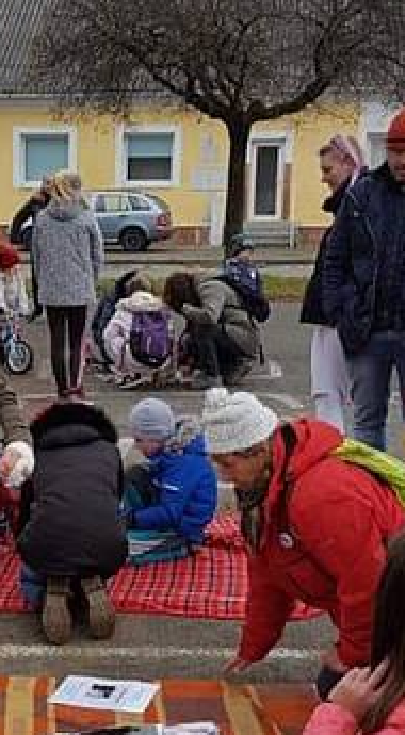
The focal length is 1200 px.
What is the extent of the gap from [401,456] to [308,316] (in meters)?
2.38

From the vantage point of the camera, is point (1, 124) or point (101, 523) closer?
point (101, 523)

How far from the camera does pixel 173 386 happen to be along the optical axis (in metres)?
10.4

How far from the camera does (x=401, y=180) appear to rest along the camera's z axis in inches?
202

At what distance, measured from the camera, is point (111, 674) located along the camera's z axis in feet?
13.7

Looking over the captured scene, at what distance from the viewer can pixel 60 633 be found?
4.45 meters

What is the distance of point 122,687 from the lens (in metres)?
3.97

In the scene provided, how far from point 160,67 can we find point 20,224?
11.0 m

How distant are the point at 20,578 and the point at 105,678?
1.03 meters

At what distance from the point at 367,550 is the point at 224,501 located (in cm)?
341

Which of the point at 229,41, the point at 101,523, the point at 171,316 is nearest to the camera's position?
the point at 101,523

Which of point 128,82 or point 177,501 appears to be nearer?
point 177,501

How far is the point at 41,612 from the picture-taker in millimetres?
4657

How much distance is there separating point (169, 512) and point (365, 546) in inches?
93.3

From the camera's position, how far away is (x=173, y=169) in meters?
31.2

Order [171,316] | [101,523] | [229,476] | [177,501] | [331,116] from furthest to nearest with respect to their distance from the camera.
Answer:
1. [331,116]
2. [171,316]
3. [177,501]
4. [101,523]
5. [229,476]

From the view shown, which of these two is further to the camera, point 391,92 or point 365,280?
point 391,92

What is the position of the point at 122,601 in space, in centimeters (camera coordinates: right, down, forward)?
(-33, 97, 491)

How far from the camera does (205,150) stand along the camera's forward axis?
30.8 m

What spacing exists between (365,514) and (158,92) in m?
23.5

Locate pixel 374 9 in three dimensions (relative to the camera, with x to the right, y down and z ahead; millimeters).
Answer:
(2788, -5817, 20574)

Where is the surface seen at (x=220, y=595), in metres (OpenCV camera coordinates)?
(0.08, 0.96, 4.99)

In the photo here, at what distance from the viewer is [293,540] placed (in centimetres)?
336
